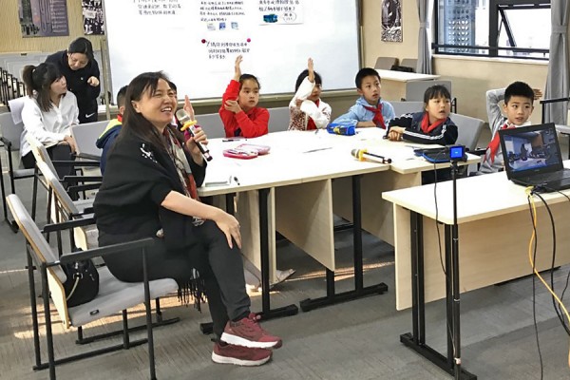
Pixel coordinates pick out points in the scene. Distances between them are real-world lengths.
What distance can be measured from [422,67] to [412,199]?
6.61 m

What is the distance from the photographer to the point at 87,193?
552 centimetres

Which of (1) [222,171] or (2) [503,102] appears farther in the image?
(2) [503,102]

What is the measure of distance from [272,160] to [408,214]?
1045 millimetres

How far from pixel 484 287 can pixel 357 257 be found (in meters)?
0.63

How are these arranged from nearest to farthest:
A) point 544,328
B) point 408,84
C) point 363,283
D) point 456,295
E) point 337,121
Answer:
point 456,295 < point 544,328 < point 363,283 < point 337,121 < point 408,84

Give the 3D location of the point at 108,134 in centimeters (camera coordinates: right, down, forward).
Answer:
(-88, -28, 365)

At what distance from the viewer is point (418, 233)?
2863 millimetres

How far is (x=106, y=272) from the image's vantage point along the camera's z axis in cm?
291

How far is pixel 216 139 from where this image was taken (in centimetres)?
447

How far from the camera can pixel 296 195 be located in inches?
147

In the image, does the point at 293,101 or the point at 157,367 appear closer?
the point at 157,367

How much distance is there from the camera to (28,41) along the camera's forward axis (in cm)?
1114

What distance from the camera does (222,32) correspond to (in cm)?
607

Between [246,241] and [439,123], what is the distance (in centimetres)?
132

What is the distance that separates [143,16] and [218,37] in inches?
25.6

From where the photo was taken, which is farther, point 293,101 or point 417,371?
point 293,101

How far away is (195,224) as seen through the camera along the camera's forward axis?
2.97 metres

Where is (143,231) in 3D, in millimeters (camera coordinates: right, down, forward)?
(-554, 162, 2877)

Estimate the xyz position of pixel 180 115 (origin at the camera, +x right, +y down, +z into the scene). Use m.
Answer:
(-0.45, -0.32, 3.18)

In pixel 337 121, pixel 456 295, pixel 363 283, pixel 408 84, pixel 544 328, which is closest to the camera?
pixel 456 295

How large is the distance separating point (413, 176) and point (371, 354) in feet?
3.18

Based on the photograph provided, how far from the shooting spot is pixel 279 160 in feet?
12.2
